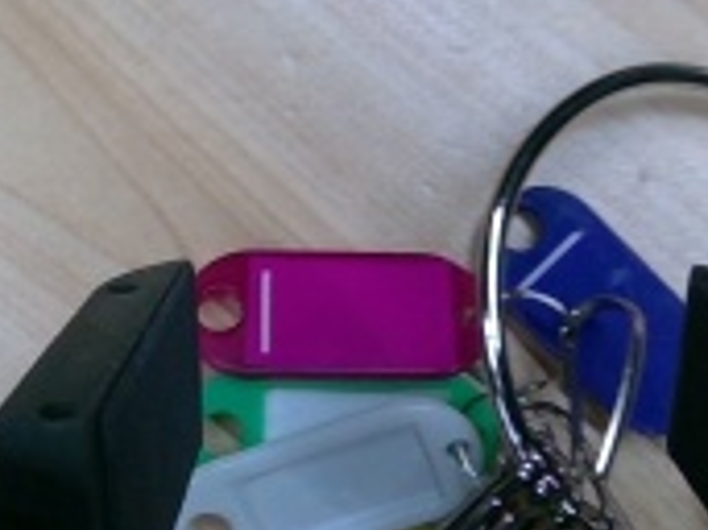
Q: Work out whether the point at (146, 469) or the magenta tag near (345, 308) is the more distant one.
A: magenta tag near (345, 308)
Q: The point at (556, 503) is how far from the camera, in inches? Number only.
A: 4.9
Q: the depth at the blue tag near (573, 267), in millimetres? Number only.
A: 144
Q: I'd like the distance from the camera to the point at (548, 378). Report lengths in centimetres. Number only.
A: 14.5
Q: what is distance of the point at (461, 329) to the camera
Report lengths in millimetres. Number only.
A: 140
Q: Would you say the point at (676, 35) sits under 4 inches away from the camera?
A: no
